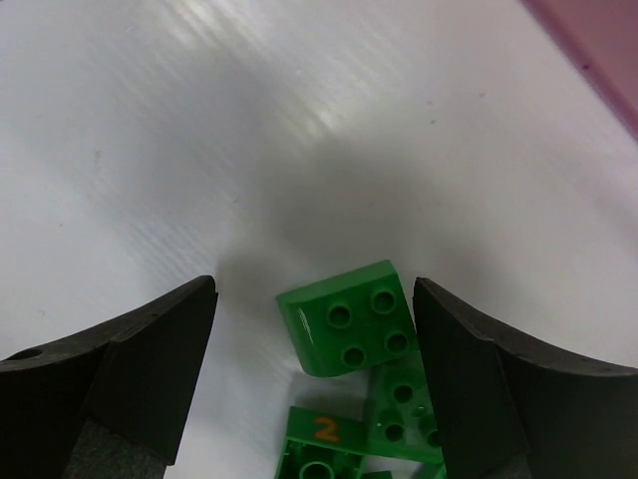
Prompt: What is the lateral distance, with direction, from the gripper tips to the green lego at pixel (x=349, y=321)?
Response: Right by 0.013 m

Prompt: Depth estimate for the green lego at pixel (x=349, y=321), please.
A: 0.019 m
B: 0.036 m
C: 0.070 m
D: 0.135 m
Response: D: 0.135 m

